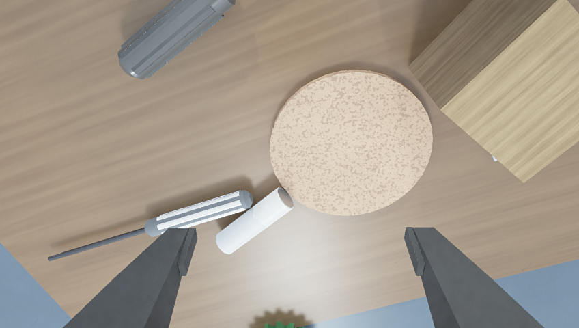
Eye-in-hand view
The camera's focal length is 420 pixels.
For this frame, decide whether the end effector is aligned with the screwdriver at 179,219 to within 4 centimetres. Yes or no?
No
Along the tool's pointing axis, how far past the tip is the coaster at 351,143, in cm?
8.6 centimetres
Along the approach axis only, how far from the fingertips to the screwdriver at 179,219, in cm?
7.8 centimetres
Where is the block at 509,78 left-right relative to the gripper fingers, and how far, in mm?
Right: 75 millimetres
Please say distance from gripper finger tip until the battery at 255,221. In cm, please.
9.7 centimetres
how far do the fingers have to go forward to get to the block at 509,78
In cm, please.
3.9 centimetres
